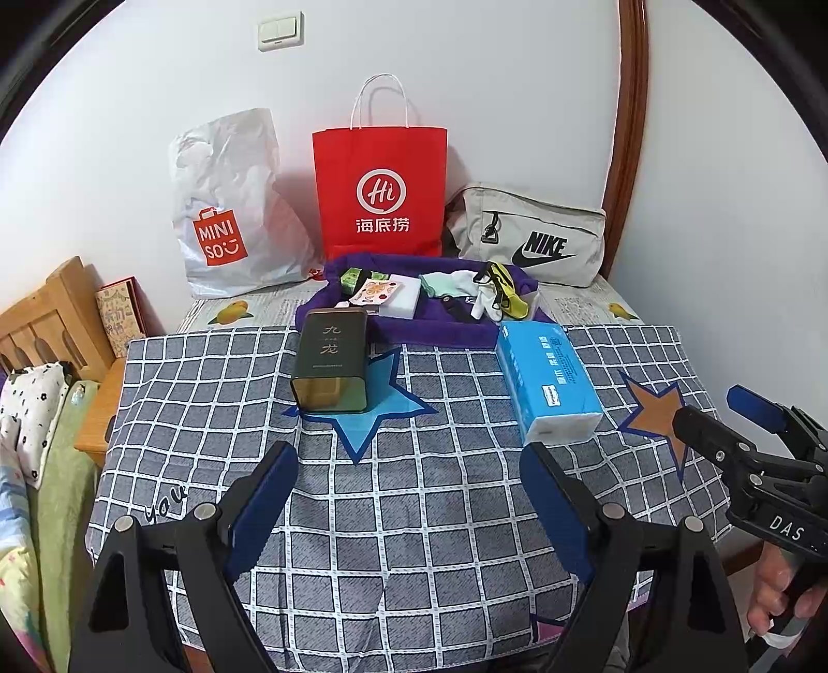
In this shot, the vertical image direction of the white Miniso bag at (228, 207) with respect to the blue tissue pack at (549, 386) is up.
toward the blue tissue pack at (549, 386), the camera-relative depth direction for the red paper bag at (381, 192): closer
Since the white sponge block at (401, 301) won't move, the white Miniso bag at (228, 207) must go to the right in the image to meet it.
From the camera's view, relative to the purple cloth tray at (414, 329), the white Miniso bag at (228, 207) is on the left.
